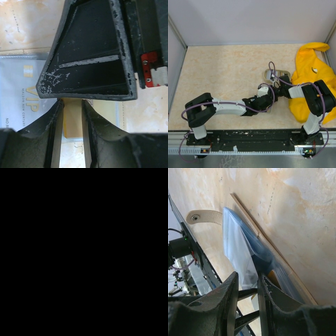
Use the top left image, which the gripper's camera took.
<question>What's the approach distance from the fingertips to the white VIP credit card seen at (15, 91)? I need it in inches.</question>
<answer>0.3 inches</answer>
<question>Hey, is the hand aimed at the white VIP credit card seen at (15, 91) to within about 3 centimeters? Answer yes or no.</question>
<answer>no</answer>
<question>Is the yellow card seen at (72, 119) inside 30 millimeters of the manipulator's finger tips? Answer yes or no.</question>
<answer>yes</answer>
